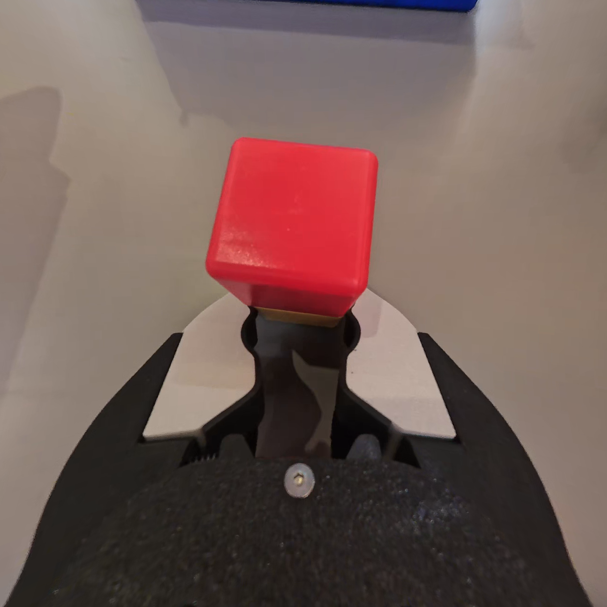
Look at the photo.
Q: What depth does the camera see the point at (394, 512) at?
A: About 4.5 centimeters.
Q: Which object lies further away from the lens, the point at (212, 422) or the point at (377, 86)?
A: The point at (377, 86) lies farther out.
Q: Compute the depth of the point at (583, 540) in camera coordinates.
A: It's roughly 11.8 centimeters from the lens.
